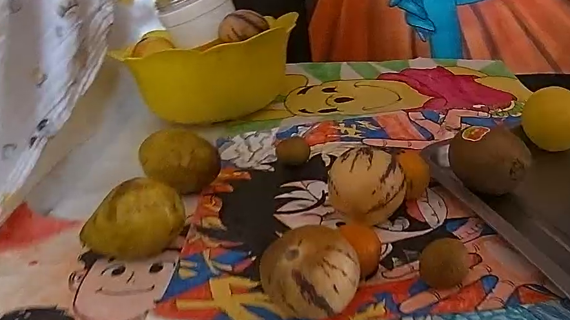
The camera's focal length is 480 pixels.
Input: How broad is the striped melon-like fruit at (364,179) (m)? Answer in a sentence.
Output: The striped melon-like fruit at (364,179) has a width of 0.050 m.
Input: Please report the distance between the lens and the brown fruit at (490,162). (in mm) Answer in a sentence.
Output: The estimated depth of the brown fruit at (490,162) from the camera is 294 mm.
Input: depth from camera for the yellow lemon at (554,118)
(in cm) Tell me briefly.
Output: The yellow lemon at (554,118) sits 32.4 cm from the camera.
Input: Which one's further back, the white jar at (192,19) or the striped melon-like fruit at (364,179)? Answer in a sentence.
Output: Out of the white jar at (192,19) and the striped melon-like fruit at (364,179), the one further from the camera is the white jar.
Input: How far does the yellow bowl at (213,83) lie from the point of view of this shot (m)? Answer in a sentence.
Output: The estimated depth of the yellow bowl at (213,83) from the camera is 0.471 m.
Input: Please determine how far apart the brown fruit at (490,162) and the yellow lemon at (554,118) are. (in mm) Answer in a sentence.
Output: The distance of the brown fruit at (490,162) from the yellow lemon at (554,118) is about 100 mm.
